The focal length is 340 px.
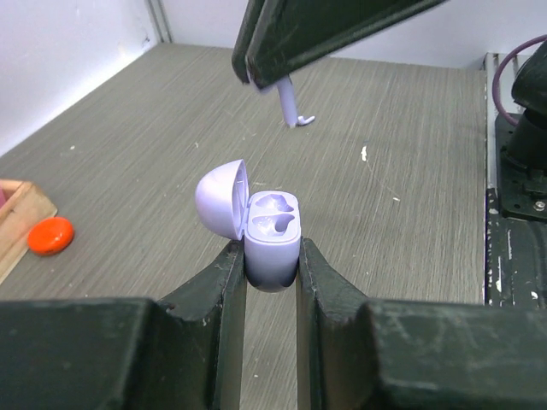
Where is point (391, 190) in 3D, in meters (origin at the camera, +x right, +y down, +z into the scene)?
(0.144, -0.020, 0.410)

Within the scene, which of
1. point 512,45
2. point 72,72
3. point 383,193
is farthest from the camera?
point 72,72

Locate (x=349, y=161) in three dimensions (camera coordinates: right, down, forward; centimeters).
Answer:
(10.3, -6.1, 45.2)

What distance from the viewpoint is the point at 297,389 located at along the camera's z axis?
10.66 inches

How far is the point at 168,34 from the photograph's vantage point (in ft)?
2.716

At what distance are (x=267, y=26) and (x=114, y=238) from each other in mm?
352

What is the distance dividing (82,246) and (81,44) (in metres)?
0.472

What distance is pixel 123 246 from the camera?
1.274 ft

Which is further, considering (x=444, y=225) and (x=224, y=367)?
(x=444, y=225)

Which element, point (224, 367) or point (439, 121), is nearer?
point (224, 367)

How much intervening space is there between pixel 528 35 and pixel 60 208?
79.6 centimetres

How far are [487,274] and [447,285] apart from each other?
4.3 cm

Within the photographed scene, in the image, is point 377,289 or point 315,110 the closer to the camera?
point 377,289

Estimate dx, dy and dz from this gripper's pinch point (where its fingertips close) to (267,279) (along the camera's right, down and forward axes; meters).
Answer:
(0.000, 0.009, -0.030)

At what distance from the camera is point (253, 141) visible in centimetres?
50.2

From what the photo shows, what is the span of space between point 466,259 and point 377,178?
140mm

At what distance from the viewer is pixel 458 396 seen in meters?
0.029

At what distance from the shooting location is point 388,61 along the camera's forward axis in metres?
0.633

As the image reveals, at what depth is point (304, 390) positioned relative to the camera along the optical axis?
95 mm

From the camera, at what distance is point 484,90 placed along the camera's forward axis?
0.538 m

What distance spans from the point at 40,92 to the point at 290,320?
0.610 metres

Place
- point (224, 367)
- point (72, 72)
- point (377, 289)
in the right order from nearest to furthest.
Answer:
point (224, 367), point (377, 289), point (72, 72)

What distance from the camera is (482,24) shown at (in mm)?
585

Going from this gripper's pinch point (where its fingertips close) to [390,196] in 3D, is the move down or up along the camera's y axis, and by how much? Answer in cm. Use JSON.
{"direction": "up", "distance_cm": 2.9}

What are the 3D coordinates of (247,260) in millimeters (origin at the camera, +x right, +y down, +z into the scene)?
(-9, 19, 119)

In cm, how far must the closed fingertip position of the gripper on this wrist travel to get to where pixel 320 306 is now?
7.7

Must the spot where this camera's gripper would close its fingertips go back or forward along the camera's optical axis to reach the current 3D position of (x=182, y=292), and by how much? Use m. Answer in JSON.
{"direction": "back", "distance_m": 0.065}
